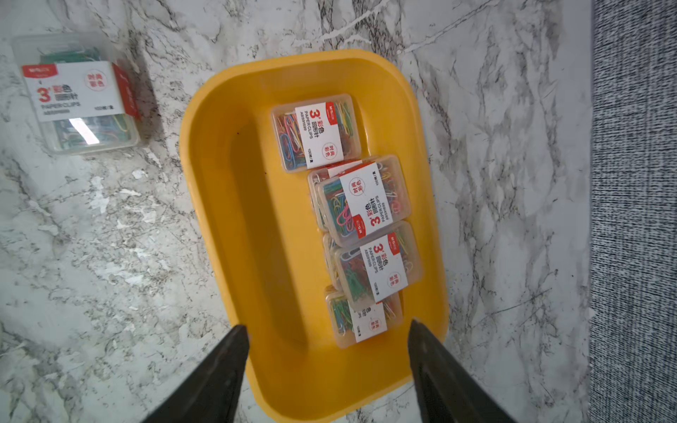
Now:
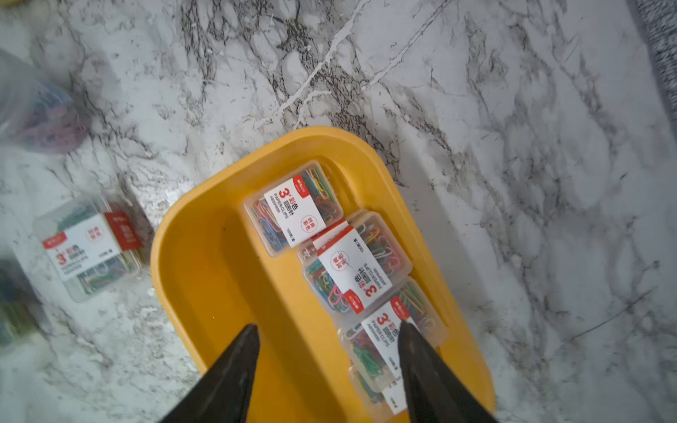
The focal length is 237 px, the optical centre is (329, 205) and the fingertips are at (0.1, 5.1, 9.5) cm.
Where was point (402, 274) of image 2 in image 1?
[399, 217]
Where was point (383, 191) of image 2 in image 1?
[408, 138]
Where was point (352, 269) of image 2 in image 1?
[365, 197]
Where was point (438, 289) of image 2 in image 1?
[424, 240]
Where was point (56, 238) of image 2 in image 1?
[42, 68]
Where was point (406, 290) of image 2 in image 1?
[398, 231]
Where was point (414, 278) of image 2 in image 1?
[409, 223]
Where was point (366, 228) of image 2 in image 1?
[382, 168]
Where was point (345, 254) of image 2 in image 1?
[363, 182]
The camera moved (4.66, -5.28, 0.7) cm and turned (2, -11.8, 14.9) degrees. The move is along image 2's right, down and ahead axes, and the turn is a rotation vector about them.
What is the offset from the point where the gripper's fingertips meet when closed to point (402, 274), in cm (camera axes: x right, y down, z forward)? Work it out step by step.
Same point in image 1: (399, 217)
Lens distortion: small
Corrected for the turn = (399, 217) rotated by (-2, 11.8, -14.9) degrees = (458, 200)
Shift in y = 200 - 274 = -74 px
Pixels from centre = 200 - 205 = -5 px
Depth = (focal length * move down - pixels from centre * move ahead) / shift = (237 * (-5.28) - (-5) * 0.7) / (-74) = (-1251.36 - (-3.5)) / (-74) = -1247.86 / (-74) = 16.9 cm
Right of the camera ≈ 5.2 cm
Down from the camera ≈ 4.6 cm
From the fingertips = (right, down, depth) - fingertips = (5.2, 4.6, 16.9) - (0.1, 5.1, 9.5) = (5.1, -0.5, 7.4) cm
Is that point where the fingertips would close? no
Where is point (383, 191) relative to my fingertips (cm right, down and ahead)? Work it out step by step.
Same point in image 1: (408, 138)
Lens distortion: small
Corrected for the turn = (408, 138) rotated by (-2, 11.8, -14.9) degrees = (444, 115)
Shift in y = 115 - 191 = -76 px
Pixels from centre = 115 - 205 = -90 px
Depth = (focal length * move down - pixels from centre * move ahead) / shift = (237 * (-5.28) - (-90) * 0.7) / (-76) = (-1251.36 - (-63)) / (-76) = -1188.36 / (-76) = 15.6 cm
Right of the camera = (x - centre x) * depth / focal length = (383 - 329) * 15.6 / 237 = 3.6 cm
Down from the camera = (y - centre y) * depth / focal length = (191 - 205) * 15.6 / 237 = -0.9 cm
From the fingertips = (right, down, depth) - fingertips = (3.6, -0.9, 15.6) - (0.1, 5.1, 9.5) = (3.5, -6.0, 6.1) cm
Is that point where the fingertips would close? no
